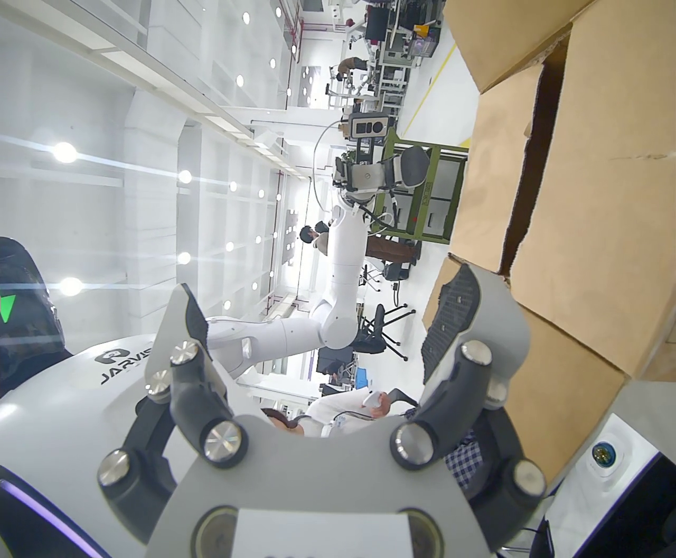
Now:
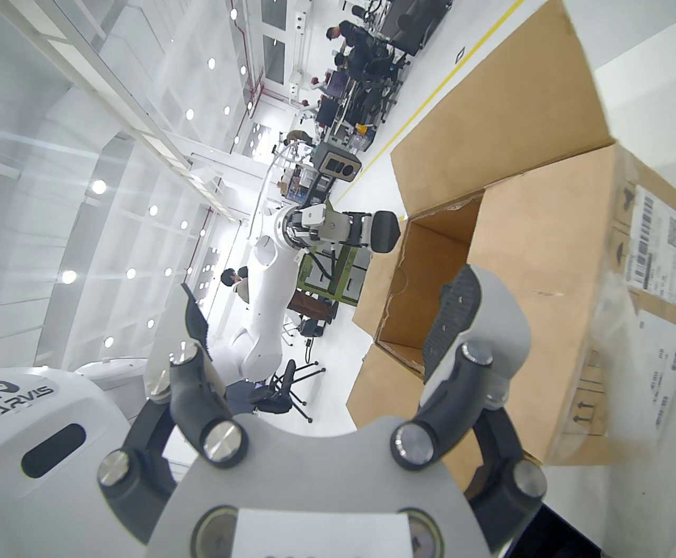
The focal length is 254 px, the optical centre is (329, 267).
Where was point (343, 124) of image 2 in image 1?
[399, 32]
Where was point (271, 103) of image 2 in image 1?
[315, 38]
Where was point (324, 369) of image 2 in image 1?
[414, 310]
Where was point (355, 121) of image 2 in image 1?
[412, 23]
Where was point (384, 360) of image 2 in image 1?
hidden
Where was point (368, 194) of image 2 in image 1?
[441, 108]
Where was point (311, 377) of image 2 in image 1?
[402, 319]
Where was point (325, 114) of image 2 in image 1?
[375, 27]
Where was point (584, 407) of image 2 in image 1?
out of view
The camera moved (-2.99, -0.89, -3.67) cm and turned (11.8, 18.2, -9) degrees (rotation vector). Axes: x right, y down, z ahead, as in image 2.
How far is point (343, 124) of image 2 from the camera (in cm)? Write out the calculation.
Match in image 1: (399, 32)
Lens distortion: too large to triangulate
Estimated depth ≈ 393.4 cm
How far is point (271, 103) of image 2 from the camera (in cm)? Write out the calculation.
Match in image 1: (315, 38)
Lens distortion: too large to triangulate
Estimated depth ≈ 632.3 cm
